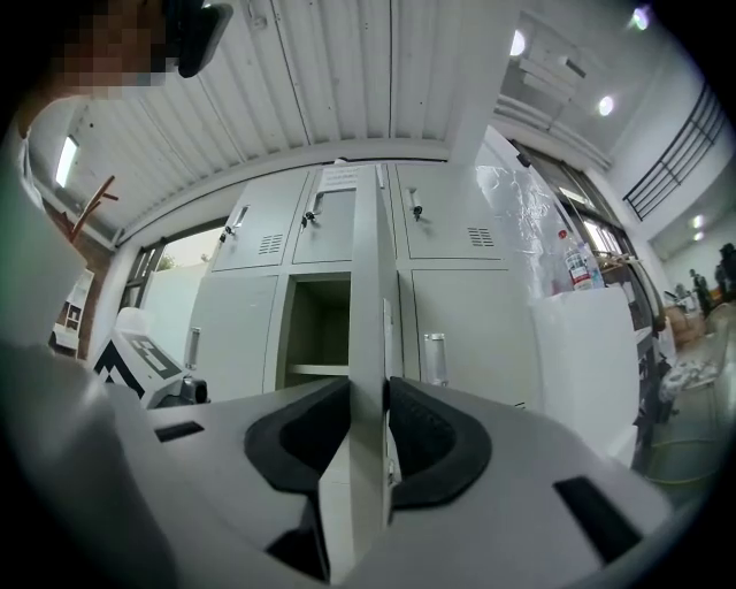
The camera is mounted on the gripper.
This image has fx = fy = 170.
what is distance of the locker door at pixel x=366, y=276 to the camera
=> 121 mm
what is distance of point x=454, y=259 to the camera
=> 397 mm
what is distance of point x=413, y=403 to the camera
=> 80 mm
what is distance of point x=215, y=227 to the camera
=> 1559 mm
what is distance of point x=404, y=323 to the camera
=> 346 mm
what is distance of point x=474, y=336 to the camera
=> 329 mm
